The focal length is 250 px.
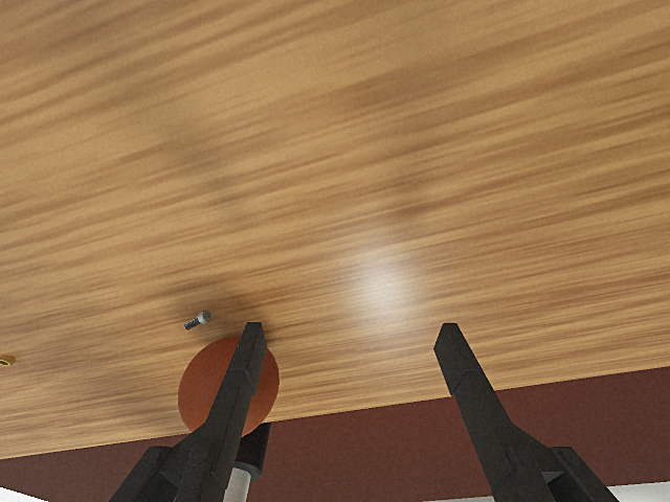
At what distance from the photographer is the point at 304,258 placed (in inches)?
6.65

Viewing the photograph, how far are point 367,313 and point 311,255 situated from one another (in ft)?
0.23

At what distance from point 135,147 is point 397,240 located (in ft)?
0.50

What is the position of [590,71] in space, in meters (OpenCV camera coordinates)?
(0.115, -0.080, 0.113)

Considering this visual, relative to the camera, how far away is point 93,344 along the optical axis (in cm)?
21.8

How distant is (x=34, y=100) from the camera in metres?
0.12

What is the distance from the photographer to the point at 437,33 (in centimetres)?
10.5

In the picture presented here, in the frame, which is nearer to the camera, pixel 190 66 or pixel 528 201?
pixel 190 66

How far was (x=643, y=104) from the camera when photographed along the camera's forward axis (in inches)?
4.72

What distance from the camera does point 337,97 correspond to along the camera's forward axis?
118 mm

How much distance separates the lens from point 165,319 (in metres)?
0.20

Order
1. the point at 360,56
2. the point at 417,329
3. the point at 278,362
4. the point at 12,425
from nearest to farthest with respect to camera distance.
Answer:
the point at 360,56 < the point at 417,329 < the point at 278,362 < the point at 12,425

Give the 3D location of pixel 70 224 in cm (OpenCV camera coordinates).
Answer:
(-16.1, -1.6, 15.4)

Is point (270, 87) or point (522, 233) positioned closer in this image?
point (270, 87)

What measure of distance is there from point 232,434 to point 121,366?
0.22m

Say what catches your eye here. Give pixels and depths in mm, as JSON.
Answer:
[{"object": "nut", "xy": [6, 360], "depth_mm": 223}, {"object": "ball", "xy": [209, 379], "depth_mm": 161}, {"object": "bolt", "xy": [201, 318], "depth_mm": 188}]

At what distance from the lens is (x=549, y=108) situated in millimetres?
121

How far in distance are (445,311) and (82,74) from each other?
251 millimetres
